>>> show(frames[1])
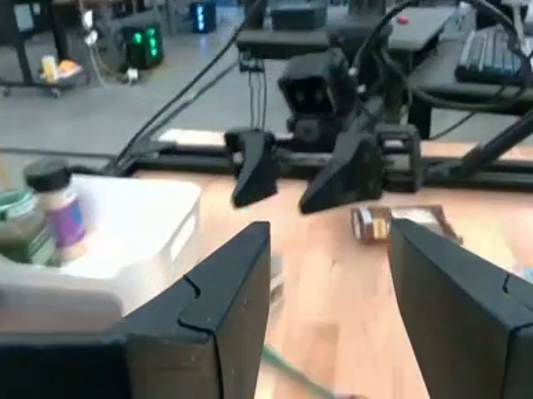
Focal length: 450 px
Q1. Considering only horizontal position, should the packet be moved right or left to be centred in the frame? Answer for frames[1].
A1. left

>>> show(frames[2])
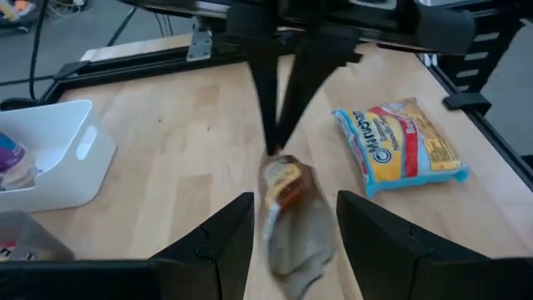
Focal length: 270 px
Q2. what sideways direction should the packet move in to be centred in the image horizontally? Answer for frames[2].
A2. left

